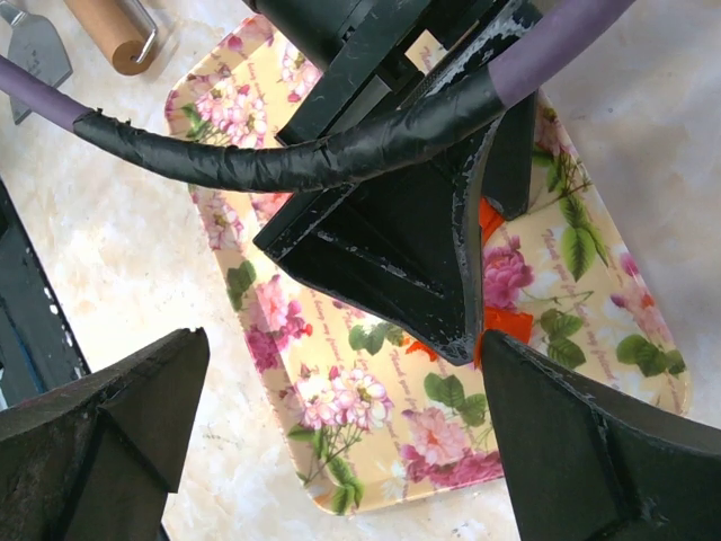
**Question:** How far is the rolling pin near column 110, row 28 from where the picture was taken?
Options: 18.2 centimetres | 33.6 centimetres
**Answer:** 33.6 centimetres

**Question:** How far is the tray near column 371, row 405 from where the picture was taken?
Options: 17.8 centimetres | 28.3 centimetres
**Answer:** 28.3 centimetres

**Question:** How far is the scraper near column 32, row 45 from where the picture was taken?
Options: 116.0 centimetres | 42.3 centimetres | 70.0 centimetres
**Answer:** 42.3 centimetres

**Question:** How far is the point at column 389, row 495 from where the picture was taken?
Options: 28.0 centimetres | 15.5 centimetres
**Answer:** 28.0 centimetres

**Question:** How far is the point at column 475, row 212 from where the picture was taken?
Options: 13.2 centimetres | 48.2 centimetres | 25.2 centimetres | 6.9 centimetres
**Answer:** 13.2 centimetres

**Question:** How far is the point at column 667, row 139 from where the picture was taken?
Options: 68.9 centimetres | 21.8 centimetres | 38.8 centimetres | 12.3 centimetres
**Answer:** 21.8 centimetres

